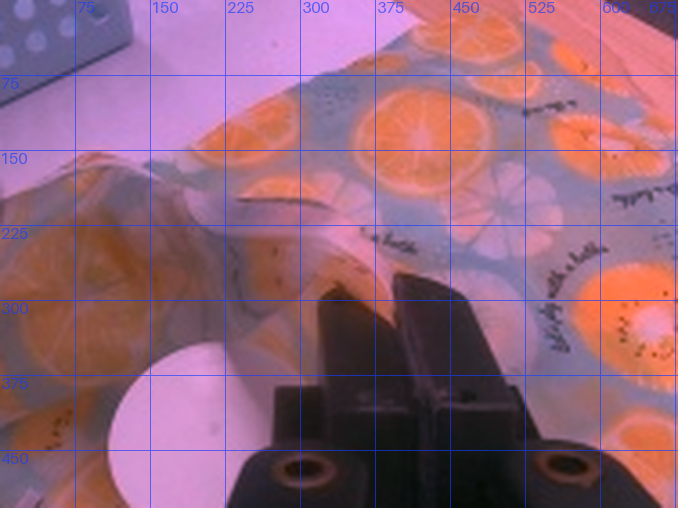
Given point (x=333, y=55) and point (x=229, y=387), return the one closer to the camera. Point (x=229, y=387) is closest.
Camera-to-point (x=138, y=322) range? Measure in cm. 20.1 cm or so.
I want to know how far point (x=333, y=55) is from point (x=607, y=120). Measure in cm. 11.9 cm or so.
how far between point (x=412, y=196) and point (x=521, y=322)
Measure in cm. Estimated: 6.5 cm.
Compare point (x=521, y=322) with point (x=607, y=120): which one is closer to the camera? Looks like point (x=521, y=322).
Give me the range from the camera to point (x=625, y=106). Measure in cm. 32.0 cm from the camera.
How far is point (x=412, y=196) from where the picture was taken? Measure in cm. Somewhere near 28.7 cm.
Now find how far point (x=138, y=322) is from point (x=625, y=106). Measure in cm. 21.8 cm
